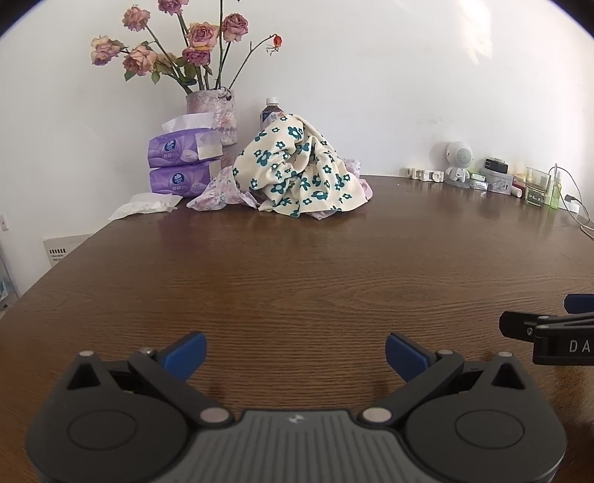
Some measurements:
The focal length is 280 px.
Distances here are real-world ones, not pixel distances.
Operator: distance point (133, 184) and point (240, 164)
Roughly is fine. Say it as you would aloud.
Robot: fifty-six centimetres
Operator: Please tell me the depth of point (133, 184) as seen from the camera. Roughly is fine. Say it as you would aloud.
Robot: seventy-six centimetres
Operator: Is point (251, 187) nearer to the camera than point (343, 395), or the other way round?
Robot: point (343, 395)
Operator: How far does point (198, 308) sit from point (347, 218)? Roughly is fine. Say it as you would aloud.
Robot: twenty-six centimetres
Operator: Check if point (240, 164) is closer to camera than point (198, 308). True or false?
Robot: false
